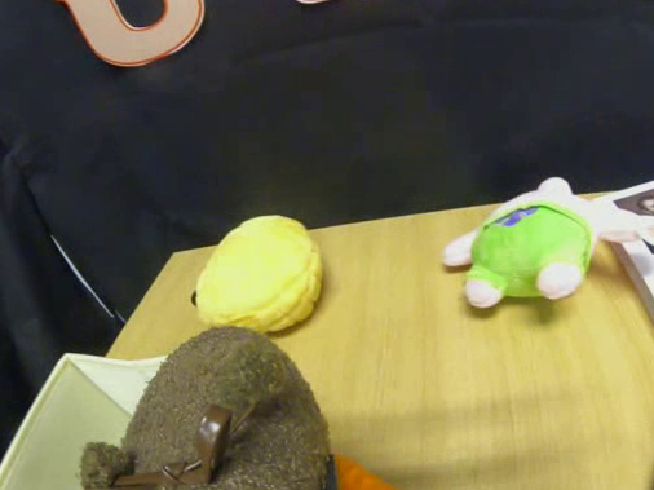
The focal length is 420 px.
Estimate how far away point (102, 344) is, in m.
0.947
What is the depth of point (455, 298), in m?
0.477
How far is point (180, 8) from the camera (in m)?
0.515
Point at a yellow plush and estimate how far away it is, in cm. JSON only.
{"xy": [264, 270], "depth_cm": 47.3}
